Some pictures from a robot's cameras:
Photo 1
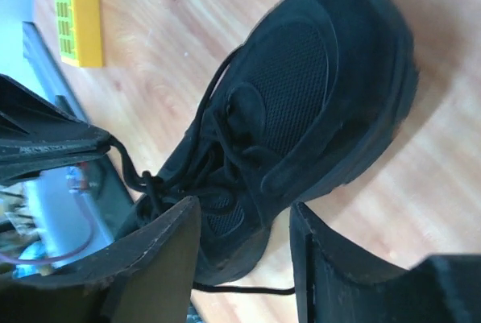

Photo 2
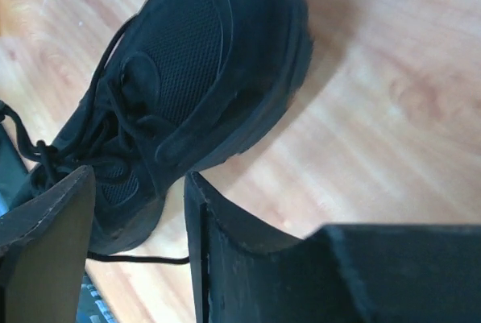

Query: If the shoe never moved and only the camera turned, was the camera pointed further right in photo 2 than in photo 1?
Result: Yes.
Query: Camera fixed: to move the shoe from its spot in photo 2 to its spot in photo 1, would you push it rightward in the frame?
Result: Yes.
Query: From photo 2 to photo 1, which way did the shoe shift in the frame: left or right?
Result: Right.
